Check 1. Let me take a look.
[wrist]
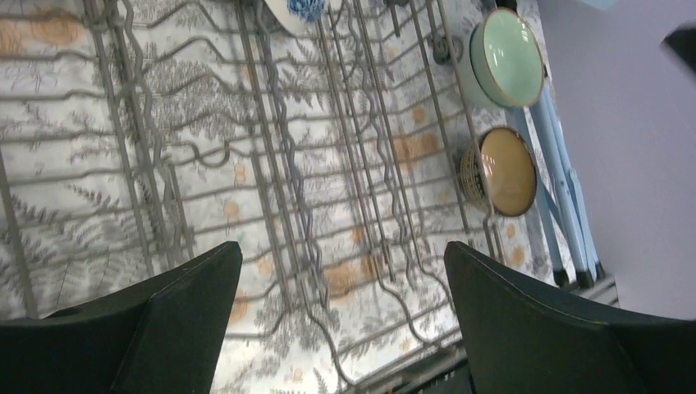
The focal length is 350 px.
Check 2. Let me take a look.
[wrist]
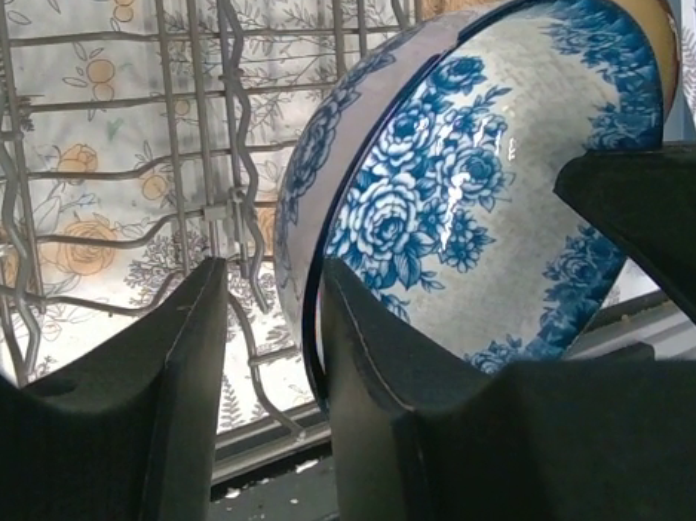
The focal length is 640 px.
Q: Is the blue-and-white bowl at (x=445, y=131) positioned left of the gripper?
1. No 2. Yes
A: 1
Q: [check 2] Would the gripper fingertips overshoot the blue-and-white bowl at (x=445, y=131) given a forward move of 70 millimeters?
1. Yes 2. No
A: 1
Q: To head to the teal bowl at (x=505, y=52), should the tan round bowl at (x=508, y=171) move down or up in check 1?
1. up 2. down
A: 1
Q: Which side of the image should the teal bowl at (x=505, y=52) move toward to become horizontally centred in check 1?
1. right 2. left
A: 2
